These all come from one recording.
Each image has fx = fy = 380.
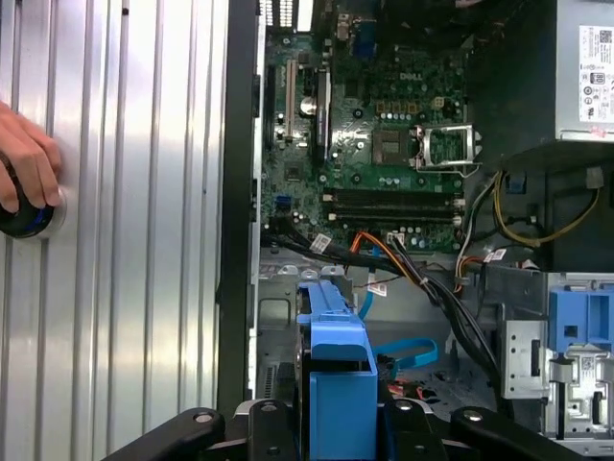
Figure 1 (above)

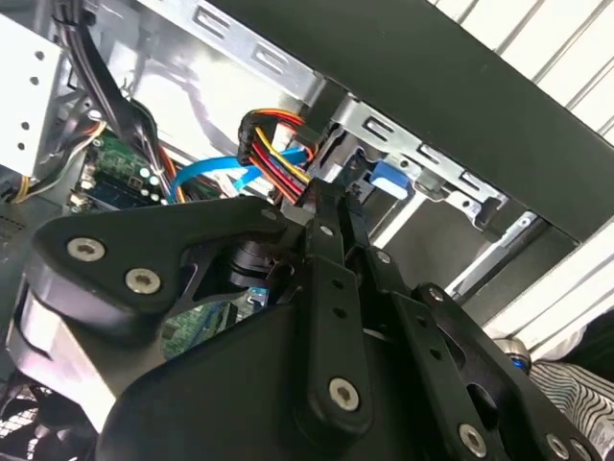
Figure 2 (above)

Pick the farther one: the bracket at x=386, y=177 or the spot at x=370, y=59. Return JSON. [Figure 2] {"value": "bracket at x=386, y=177"}
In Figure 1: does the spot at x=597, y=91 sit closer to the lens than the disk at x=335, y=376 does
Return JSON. {"value": false}
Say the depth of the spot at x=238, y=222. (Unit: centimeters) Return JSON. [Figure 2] {"value_cm": 10.3}
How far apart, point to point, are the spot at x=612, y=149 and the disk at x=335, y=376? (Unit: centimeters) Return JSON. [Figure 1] {"value_cm": 34.2}
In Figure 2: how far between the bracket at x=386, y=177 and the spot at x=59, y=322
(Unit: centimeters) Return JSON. {"value_cm": 12.9}
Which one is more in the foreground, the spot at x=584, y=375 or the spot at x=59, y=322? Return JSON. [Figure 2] {"value": "spot at x=59, y=322"}
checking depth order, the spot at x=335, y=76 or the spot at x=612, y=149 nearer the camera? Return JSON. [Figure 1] {"value": "spot at x=612, y=149"}
